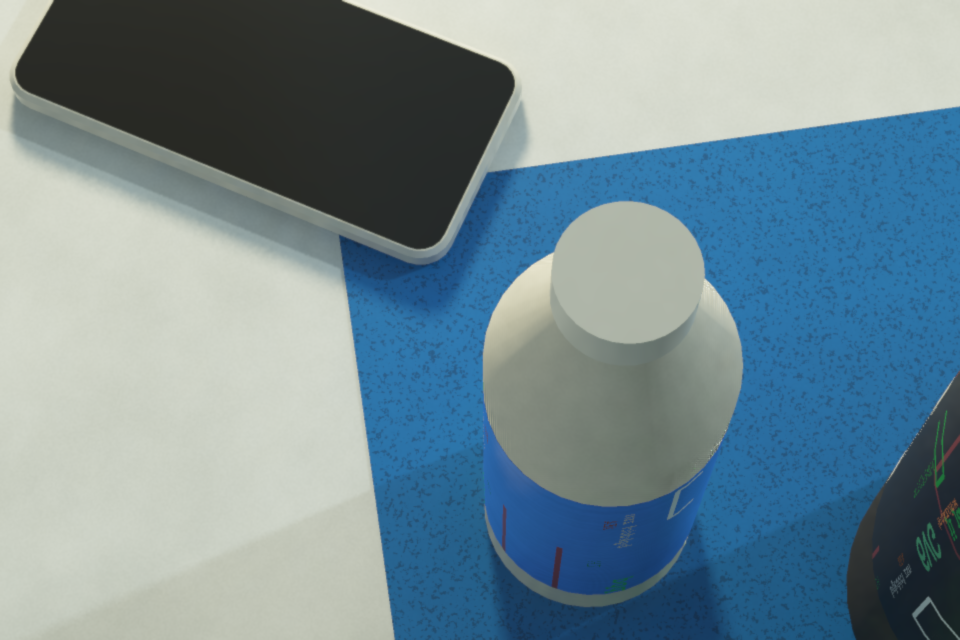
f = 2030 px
pixel (143, 375) depth: 57 cm
distant one of the phone at (285, 106), the bottle at (605, 406): the phone
pixel (894, 336) depth (from camera): 57 cm
point-to-point distance the phone at (285, 106)–pixel (34, 56): 8 cm
closest between pixel (623, 418) and pixel (745, 528): pixel (623, 418)
camera range to pixel (236, 107): 59 cm
